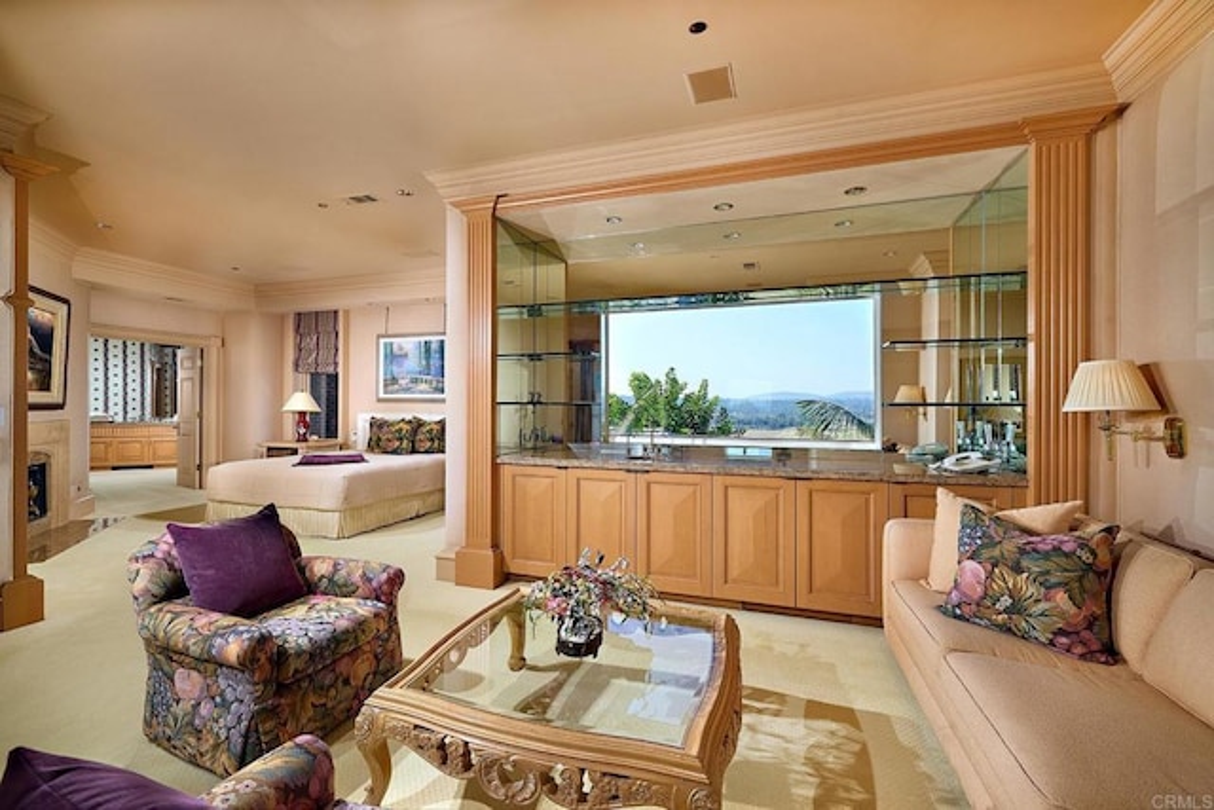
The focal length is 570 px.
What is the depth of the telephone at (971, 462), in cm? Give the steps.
Edges: (935, 463), (1000, 463)
Real size across the view ≈ 36.1 cm
Size in pixels = 1000 - 935 = 65 px
Depth = focal length * real size / size in pixels = 570 * 36.1 / 65 = 316.6 cm
